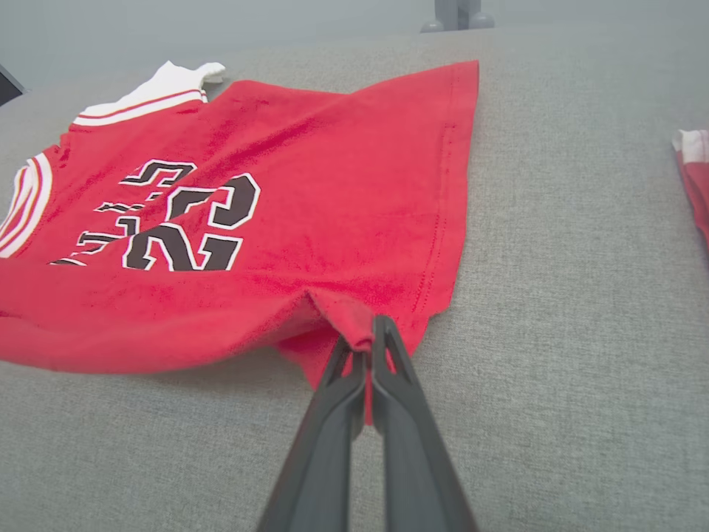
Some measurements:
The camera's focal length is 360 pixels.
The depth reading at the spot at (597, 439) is 15.2 centimetres.
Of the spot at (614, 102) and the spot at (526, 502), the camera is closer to the spot at (526, 502).
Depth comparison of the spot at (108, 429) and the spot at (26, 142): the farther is the spot at (26, 142).
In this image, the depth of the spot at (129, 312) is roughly 20.5 centimetres.
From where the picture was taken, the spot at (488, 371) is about 17.4 centimetres away.
